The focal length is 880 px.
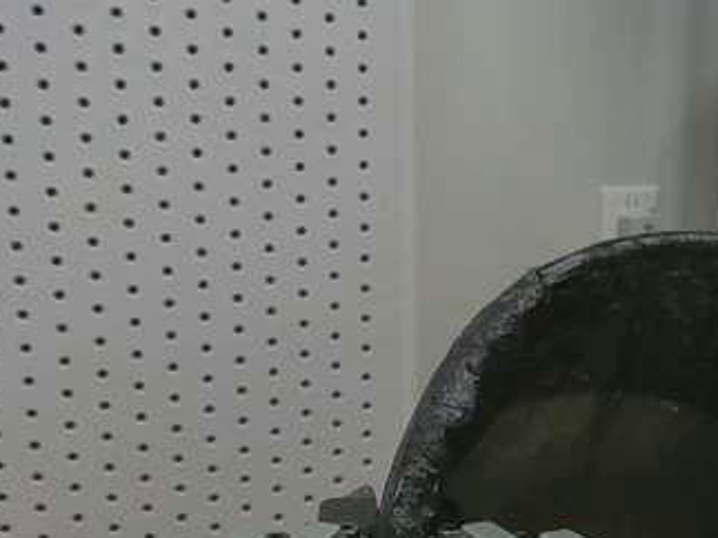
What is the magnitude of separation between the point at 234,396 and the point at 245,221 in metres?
0.091

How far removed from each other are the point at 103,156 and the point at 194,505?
0.184 meters

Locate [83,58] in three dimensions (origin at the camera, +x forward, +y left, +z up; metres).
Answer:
(0.401, 0.125, 0.095)

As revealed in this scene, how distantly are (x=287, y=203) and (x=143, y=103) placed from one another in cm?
8.4

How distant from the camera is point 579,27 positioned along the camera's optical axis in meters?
1.059

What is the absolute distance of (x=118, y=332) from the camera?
425 mm

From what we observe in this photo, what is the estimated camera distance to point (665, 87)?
3.643 feet

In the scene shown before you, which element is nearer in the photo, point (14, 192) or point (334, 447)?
point (14, 192)

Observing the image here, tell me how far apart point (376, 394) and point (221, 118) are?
168 mm

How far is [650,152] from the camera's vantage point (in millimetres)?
1115

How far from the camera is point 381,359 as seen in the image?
1.562 feet

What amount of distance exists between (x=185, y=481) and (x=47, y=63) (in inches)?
8.46

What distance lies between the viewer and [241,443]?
45.5 cm

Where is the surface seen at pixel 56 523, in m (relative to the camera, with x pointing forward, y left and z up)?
(0.429, 0.151, -0.127)

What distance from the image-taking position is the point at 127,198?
16.44 inches

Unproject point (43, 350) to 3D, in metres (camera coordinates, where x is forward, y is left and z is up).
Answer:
(0.414, 0.151, -0.039)

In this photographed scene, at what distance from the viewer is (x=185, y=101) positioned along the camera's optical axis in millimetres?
420

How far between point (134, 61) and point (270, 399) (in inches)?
7.11

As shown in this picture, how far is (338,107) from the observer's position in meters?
0.445
